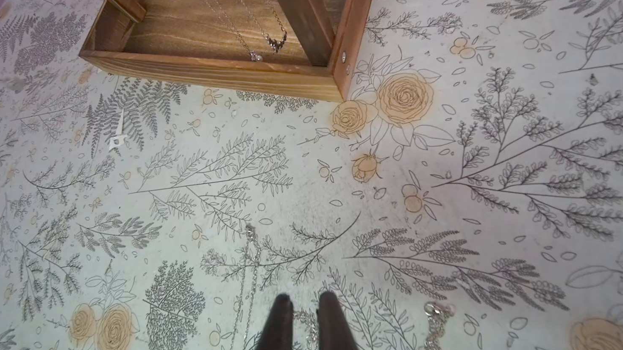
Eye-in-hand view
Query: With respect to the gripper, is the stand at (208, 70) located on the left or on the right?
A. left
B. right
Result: A
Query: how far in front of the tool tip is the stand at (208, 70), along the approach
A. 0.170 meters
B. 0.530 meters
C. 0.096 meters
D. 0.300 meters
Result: A
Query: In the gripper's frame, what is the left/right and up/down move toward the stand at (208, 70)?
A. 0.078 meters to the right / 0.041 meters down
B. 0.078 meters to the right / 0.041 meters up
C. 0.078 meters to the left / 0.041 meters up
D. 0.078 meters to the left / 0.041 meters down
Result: C
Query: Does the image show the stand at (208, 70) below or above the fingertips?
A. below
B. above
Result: B
